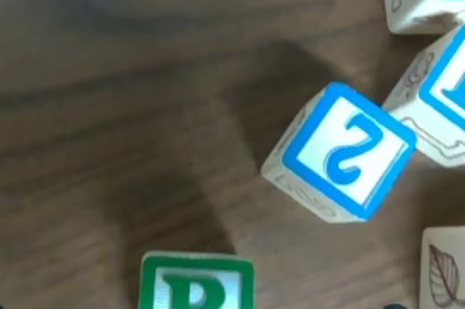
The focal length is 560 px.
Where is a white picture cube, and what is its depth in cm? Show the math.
Location: (341, 156)
Edges: (292, 122), (389, 190)
Span in the image = sqrt((389 - 292)**2 + (190 - 122)**2) = 118 px
Physical span ~ 3.2 cm
Distance from the camera = focal length * physical span / span in the image = 560 * 3.2 / 118 = 15.2 cm
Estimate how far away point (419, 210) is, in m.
0.18
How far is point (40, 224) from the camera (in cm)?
17.6
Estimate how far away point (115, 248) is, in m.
0.18
